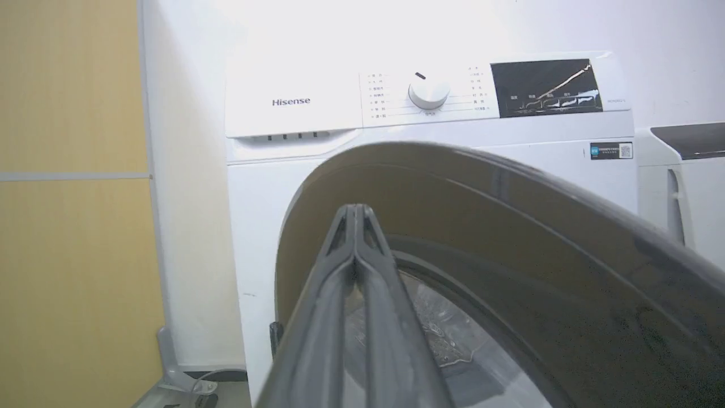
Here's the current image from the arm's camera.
* **depth of the surface at column 202, row 95 (inches):** 31.6
* **Euclidean distance the surface at column 202, row 95 to the surface at column 481, row 30 (inches):** 32.5
* **line length the surface at column 417, row 98 to the surface at column 456, row 97 (inches):** 2.6
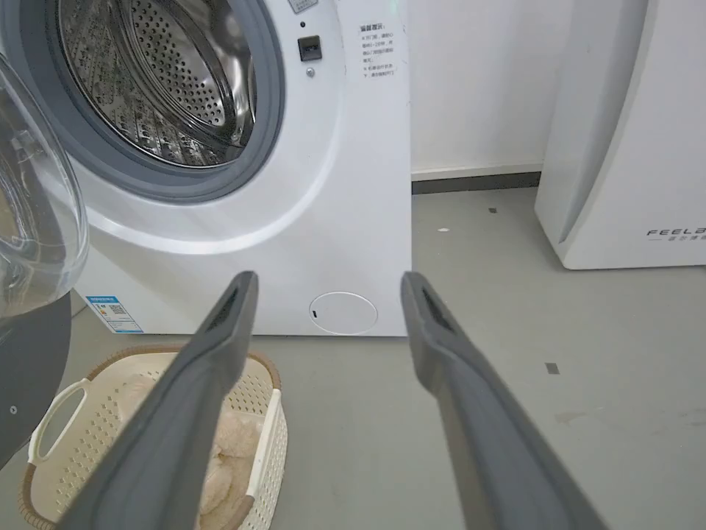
* **depth of the surface at column 277, row 20 (inches):** 13.7
* **Euclidean distance the surface at column 343, row 311 to the surface at column 277, row 20 (inches):** 16.1
* **line length the surface at column 511, row 427 to the surface at column 257, row 380 (inches):** 18.6
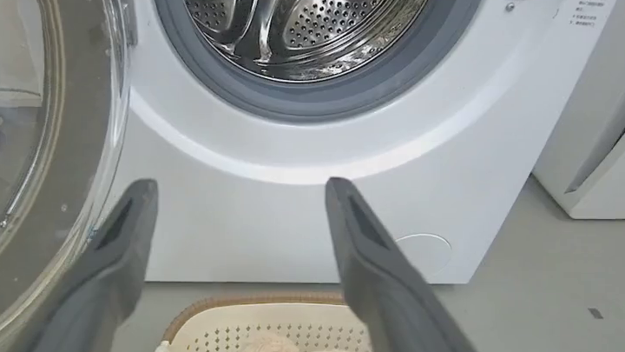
* **depth of the surface at column 220, row 27 (inches):** 30.9
* **Euclidean distance the surface at column 220, row 27 to the surface at column 460, row 271 (inches):** 23.6
* **line length the surface at column 222, row 77 to the surface at column 194, row 57 (inches):** 1.5
